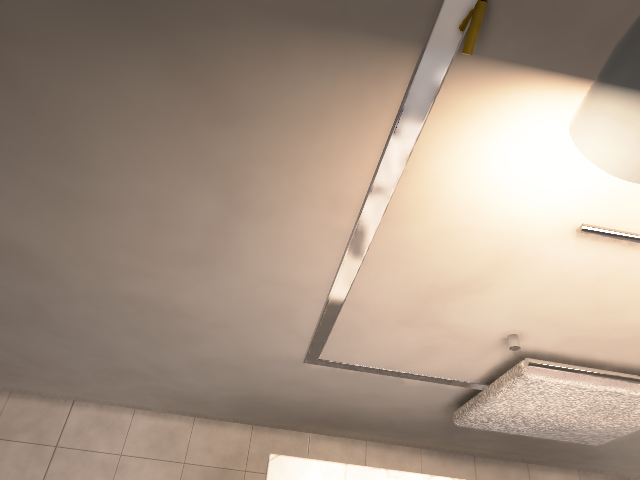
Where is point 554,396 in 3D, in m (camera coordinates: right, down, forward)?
(0.785, 0.524, 1.636)

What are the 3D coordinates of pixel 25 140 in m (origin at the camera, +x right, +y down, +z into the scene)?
(-0.610, -0.206, 1.012)

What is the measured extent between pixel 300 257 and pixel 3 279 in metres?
0.952

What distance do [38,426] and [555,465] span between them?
266.3 cm

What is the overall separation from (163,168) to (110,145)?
11.2cm

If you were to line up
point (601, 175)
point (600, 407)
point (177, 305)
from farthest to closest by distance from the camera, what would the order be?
1. point (600, 407)
2. point (177, 305)
3. point (601, 175)

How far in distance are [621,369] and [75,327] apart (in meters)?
1.884

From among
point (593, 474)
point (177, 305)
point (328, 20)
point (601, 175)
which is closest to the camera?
point (328, 20)

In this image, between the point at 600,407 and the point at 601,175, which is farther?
the point at 600,407

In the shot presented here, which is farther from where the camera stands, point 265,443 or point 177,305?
point 265,443

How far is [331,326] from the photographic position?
1.557 m

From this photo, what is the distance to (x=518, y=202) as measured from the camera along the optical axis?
3.395ft

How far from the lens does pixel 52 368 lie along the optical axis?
209.7 cm

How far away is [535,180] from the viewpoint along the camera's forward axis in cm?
98.0

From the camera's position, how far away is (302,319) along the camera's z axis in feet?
5.059

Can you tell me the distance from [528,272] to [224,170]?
0.790 meters

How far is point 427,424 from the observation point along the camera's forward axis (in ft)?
7.452

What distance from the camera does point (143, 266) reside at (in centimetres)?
136.9

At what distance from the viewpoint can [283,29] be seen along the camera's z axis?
0.768 m

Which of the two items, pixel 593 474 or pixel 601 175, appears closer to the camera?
pixel 601 175

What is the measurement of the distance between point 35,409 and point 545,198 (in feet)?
8.147

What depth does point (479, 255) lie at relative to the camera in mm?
1195

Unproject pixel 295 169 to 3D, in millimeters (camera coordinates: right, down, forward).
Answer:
(-51, -146, 1013)
